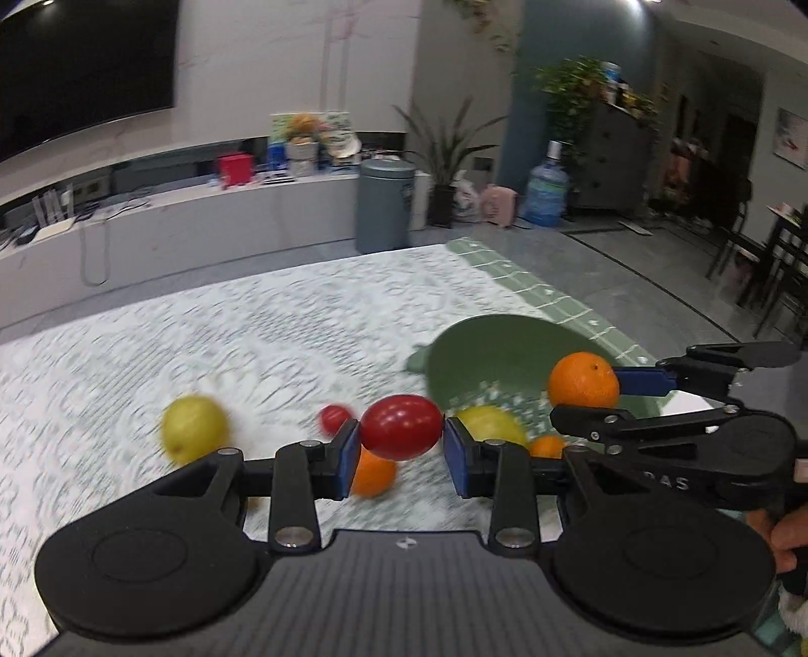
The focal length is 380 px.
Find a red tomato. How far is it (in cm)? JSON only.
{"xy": [399, 427], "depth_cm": 14.1}
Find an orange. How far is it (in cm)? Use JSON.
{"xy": [582, 379], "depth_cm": 20.2}
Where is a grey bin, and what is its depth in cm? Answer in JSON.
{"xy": [385, 181], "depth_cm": 142.5}
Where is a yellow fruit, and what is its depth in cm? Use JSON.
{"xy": [195, 429], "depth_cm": 24.3}
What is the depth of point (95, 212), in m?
1.099
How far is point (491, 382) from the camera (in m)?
0.380
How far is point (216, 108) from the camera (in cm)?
126.2
